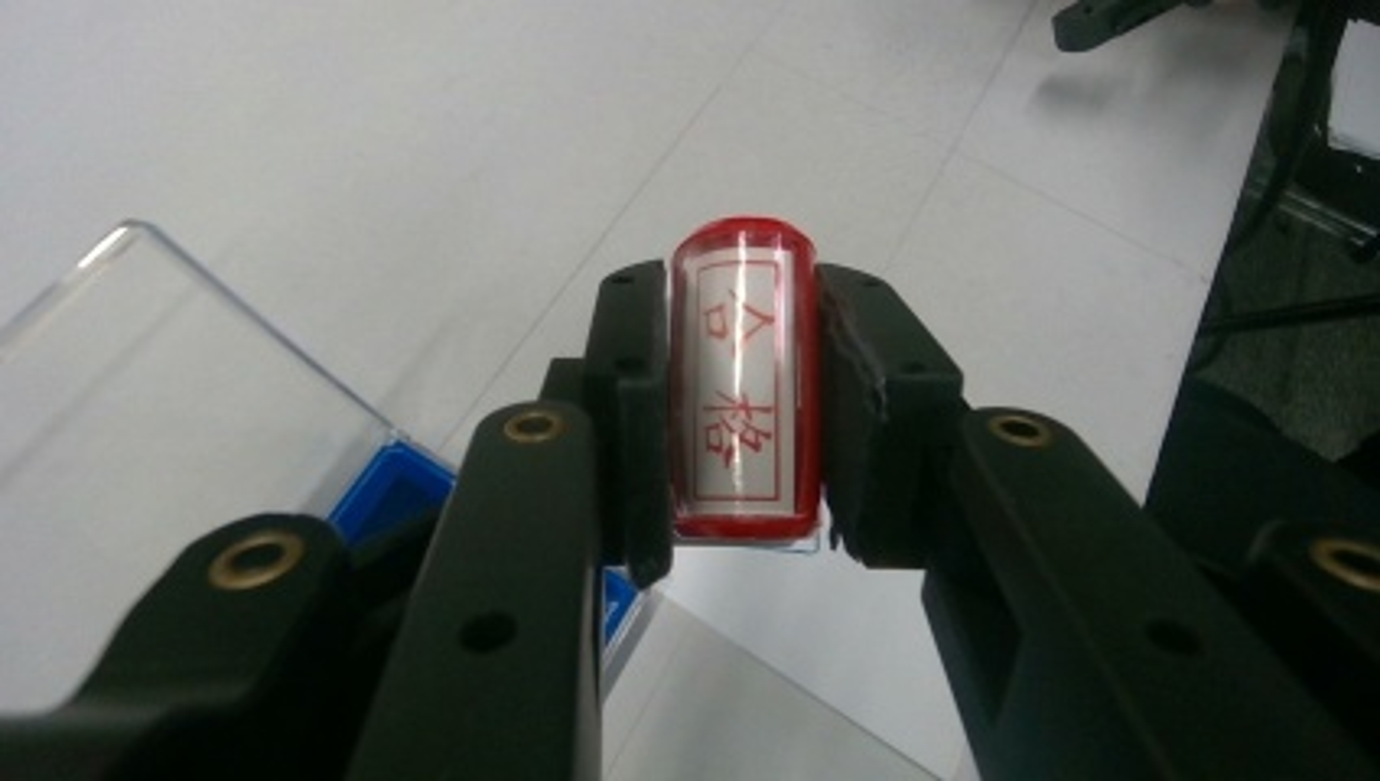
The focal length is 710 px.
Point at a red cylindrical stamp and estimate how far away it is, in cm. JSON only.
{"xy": [743, 349], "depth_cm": 10.2}
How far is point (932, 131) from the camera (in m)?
0.281
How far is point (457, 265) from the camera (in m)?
0.240
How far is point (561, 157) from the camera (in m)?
0.261
